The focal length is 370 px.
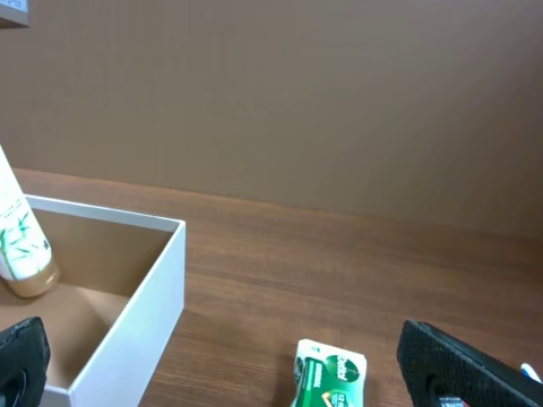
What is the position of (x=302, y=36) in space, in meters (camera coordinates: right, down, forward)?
(0.043, -0.237, 0.527)

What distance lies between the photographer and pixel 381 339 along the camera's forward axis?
1.229 ft

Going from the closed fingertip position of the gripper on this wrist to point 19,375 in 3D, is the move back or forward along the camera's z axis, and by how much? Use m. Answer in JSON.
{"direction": "back", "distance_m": 0.018}

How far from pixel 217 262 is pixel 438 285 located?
10.84 inches

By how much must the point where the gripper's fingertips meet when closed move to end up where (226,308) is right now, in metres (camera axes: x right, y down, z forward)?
(-0.037, 0.075, 0.288)

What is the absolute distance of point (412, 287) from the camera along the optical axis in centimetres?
46.4

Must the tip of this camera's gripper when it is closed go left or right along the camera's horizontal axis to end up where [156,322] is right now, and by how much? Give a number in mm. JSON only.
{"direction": "left", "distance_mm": 80}

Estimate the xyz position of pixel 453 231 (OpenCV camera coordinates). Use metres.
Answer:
(0.290, 0.045, 0.623)

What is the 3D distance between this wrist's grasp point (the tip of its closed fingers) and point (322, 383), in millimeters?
212

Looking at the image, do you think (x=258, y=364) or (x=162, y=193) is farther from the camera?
(x=162, y=193)

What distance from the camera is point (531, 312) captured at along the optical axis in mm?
451

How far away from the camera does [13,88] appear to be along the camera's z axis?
582mm

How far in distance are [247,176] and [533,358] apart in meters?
0.429

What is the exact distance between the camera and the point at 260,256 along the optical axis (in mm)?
484

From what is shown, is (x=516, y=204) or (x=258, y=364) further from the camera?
(x=516, y=204)

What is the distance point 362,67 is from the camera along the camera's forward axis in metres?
0.540

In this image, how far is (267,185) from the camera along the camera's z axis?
62.9 centimetres

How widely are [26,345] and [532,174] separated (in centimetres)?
68.6

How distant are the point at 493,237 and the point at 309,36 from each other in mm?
428

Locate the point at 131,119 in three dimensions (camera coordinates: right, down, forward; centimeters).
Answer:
(-23.4, -14.1, 59.3)

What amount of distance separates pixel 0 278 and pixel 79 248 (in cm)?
7.8

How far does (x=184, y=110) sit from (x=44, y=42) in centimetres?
24.9

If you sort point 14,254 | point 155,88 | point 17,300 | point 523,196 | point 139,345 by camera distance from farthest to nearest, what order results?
point 523,196 > point 155,88 > point 17,300 > point 14,254 > point 139,345

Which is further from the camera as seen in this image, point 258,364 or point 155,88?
point 155,88

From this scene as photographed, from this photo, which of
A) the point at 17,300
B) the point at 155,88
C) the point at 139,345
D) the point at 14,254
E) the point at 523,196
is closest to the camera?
the point at 139,345

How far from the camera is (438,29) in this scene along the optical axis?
1.689 feet

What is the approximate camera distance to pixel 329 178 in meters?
0.616
